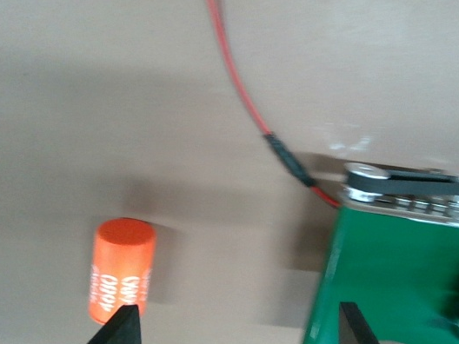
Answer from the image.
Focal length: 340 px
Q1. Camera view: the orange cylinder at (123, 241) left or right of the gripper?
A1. Left.

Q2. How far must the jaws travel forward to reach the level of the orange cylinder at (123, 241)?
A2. 10.2 centimeters.

